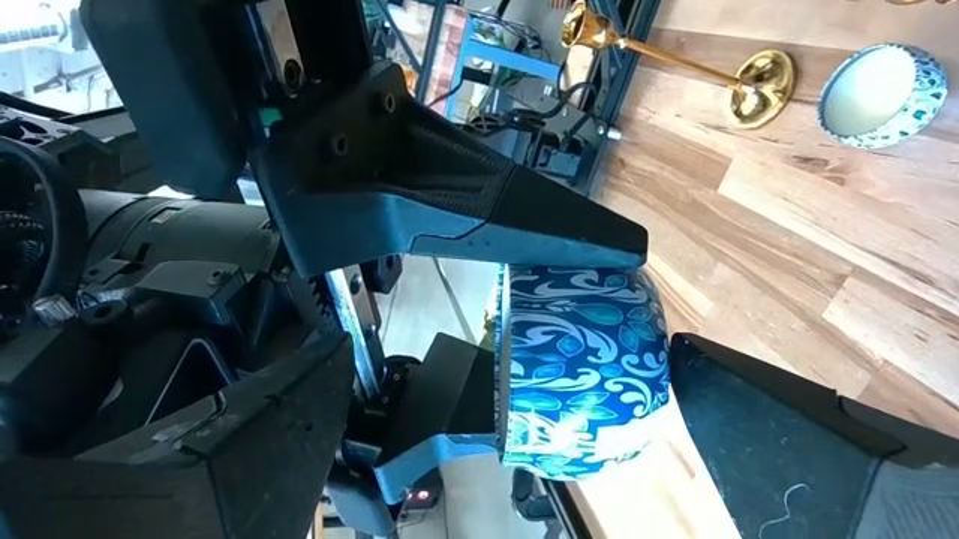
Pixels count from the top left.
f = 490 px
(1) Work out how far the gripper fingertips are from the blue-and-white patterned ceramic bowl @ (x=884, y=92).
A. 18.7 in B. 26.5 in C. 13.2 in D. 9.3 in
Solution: C
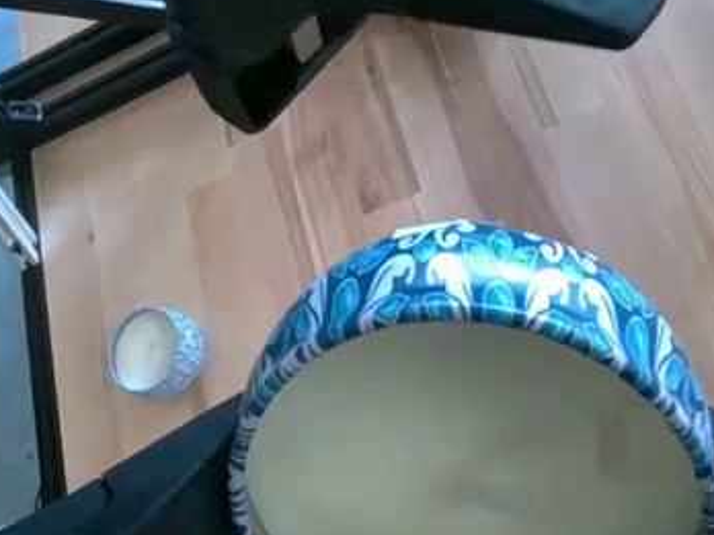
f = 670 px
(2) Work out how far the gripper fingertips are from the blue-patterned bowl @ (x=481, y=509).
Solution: 0.7 in.
